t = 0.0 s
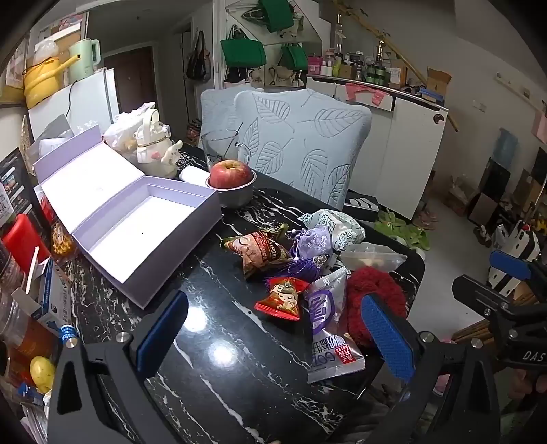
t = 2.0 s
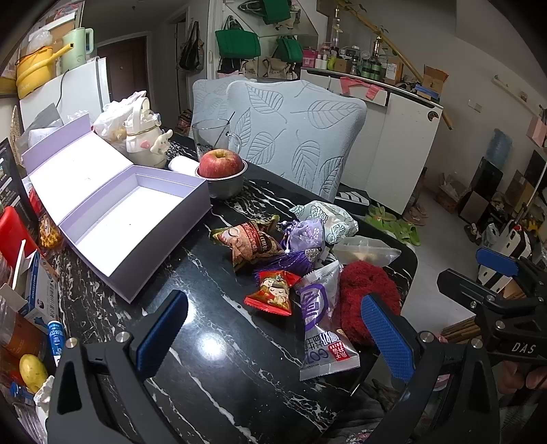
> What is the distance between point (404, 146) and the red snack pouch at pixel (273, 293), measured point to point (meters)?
approx 1.525 meters
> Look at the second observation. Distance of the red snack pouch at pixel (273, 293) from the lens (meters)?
The depth is 0.211 meters.
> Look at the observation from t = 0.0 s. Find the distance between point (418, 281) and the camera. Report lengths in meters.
Point (418, 281) sits about 0.271 meters away.
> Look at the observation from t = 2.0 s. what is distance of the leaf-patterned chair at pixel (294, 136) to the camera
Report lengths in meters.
The leaf-patterned chair at pixel (294, 136) sits about 0.529 meters away.
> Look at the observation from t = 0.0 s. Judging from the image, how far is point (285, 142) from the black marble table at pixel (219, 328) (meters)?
Around 0.517 meters, point to point.
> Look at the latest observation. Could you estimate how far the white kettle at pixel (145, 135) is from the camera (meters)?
Close to 0.375 meters.
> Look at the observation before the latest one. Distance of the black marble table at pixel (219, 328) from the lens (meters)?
That's 0.225 meters.
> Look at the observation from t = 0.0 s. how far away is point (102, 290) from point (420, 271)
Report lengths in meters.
My estimate is 0.527 meters.
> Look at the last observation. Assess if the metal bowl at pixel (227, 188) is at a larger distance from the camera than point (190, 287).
yes
